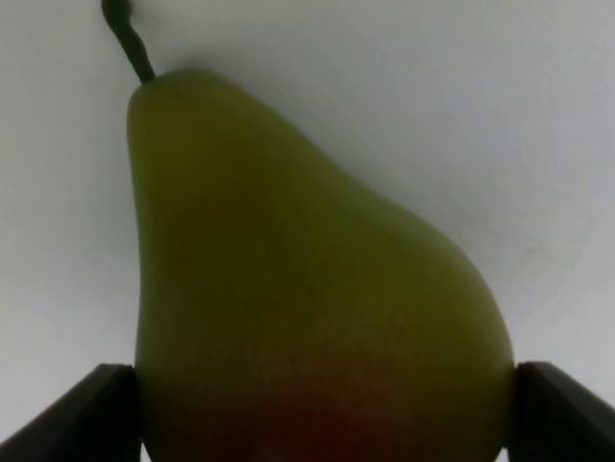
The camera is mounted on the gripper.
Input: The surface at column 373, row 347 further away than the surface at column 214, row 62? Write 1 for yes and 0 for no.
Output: 0
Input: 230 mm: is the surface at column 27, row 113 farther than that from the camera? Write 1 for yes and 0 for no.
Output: 0
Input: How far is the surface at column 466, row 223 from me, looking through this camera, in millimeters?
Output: Roughly 149 mm from the viewpoint.
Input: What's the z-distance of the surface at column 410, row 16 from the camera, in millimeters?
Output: The depth is 134 mm.
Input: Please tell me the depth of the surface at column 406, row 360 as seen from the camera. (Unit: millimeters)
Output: Looks like 99 mm.
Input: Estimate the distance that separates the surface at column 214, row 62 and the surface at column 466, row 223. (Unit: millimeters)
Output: My estimate is 68 mm.
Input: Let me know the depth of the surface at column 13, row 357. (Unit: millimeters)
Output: Approximately 158 mm.
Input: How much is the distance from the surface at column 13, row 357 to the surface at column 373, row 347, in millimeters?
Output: 103 mm
